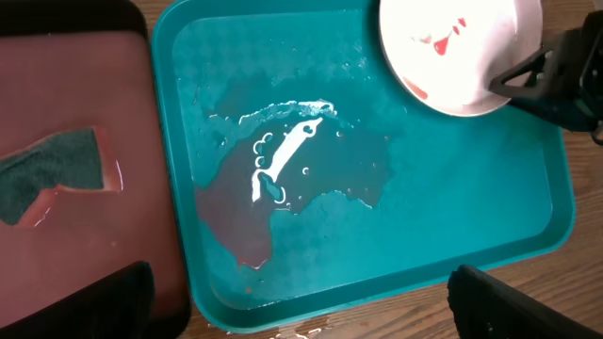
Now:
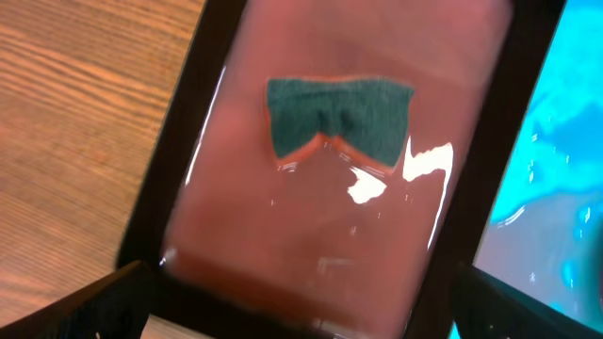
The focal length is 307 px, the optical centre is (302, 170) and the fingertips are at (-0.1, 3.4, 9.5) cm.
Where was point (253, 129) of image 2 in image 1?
out of view
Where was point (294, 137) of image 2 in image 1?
[12, 205]
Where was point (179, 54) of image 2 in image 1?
out of view
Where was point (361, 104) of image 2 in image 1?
[50, 158]
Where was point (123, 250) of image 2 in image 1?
out of view
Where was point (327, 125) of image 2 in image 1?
[34, 184]
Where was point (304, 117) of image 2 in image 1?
[10, 187]
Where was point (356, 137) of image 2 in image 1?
[62, 181]
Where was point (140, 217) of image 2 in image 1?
out of view
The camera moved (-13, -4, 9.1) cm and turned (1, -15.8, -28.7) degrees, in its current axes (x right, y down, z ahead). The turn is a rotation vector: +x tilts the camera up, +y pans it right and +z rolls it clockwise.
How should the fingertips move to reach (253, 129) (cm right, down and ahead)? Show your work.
Same point in image 1: out of view, so can't triangulate
Depth ≈ 20.5 cm
Right of the camera = (x - centre x) × depth / focal length = (253 - 302) × 20.5 / 307 = -3.3 cm
Down from the camera = (y - centre y) × depth / focal length = (129 - 170) × 20.5 / 307 = -2.7 cm
From the fingertips = (right, down, depth) - fingertips = (-3.3, -2.7, 20.5) - (-0.1, 3.4, 9.5) = (-3.2, -6.1, 11.0) cm
Is that point where the fingertips would close? no
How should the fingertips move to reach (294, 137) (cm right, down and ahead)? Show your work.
Same point in image 1: (12, 205)
Lens distortion: small
Without the rotation = (12, 205) rotated by (-1, 15.8, 28.7) degrees = (153, 104)
Disparity in x = 153 - 294 = -141 px
Pixels from centre = 153 - 302 = -149 px
Depth = (focal length × move right - pixels from centre × move ahead) / disparity = (307 × (-13) - (-149) × 9.1) / (-141) = (-3991 - (-1355.9)) / (-141) = -2635.1 / (-141) = 18.7 cm
Right of the camera = (x - centre x) × depth / focal length = (294 - 302) × 18.7 / 307 = -0.5 cm
Down from the camera = (y - centre y) × depth / focal length = (137 - 170) × 18.7 / 307 = -2.0 cm
From the fingertips = (right, down, depth) - fingertips = (-0.5, -2.0, 18.7) - (-0.1, 3.4, 9.5) = (-0.4, -5.4, 9.2) cm
Is that point where the fingertips would close? no
